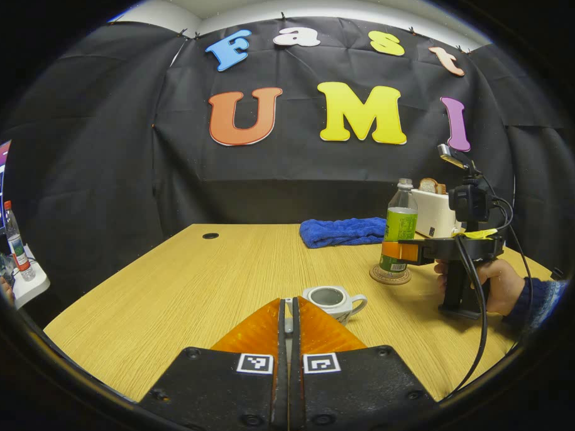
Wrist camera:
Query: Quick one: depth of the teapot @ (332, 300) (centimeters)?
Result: about 21.8 cm
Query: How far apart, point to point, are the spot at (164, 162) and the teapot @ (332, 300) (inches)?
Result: about 32.5 in
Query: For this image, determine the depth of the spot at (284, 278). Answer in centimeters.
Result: about 36.6 cm
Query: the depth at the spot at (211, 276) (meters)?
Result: about 0.361 m
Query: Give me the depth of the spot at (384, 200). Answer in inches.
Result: about 26.5 in
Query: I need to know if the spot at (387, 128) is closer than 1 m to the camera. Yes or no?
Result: yes
